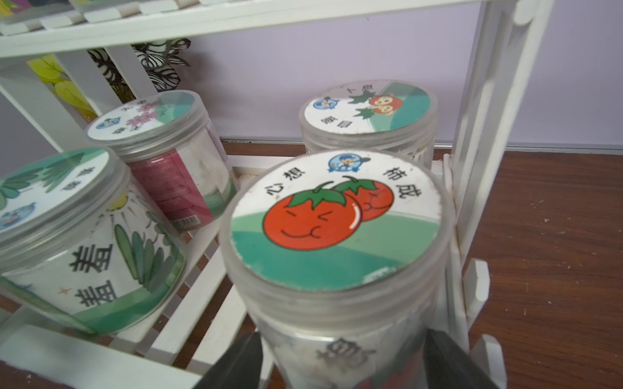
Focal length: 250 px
- Could you check if the spot at 594,263 is closer to the camera than 12 centimeters? Answer in JSON.
- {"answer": false}
- Could you check if the seed container located at 335,217 is closer to the camera than 14 centimeters? Answer in JSON.
- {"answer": true}
- Could you check if the spot at 127,28 is closer to the camera than 6 centimeters? Answer in JSON.
- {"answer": false}
- Could you check if the spot at 368,250 is closer to the camera than 4 centimeters? Answer in JSON.
- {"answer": false}
- Could you check if the spot at 443,327 is closer to the camera than 26 centimeters? Answer in JSON.
- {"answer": true}
- Could you check if the spot at 155,200 is closer to the camera than 28 centimeters? Answer in JSON.
- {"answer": true}
